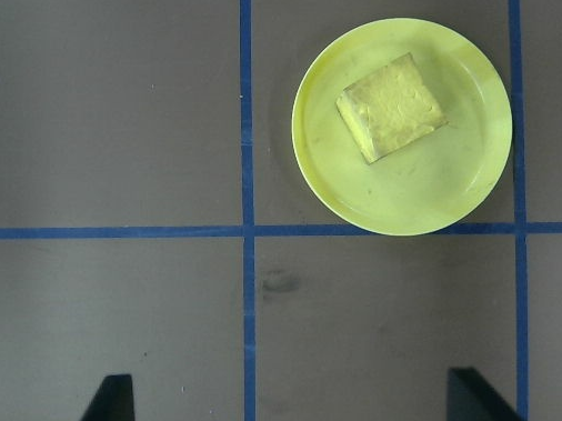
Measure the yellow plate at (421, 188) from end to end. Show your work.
Real span ≈ 18.4 cm
Edge pixels: (292, 126), (511, 126)
Span in the image = 511 - 292 = 219 px
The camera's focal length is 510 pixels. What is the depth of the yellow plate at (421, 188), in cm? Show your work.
Depth = focal length * real span / span in the image = 510 * 18.4 / 219 = 42.8 cm
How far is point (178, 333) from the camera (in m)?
0.454
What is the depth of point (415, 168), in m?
0.444
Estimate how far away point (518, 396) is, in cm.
44.5
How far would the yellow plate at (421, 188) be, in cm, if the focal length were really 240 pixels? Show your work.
Depth = focal length * real span / span in the image = 240 * 18.4 / 219 = 20.2 cm
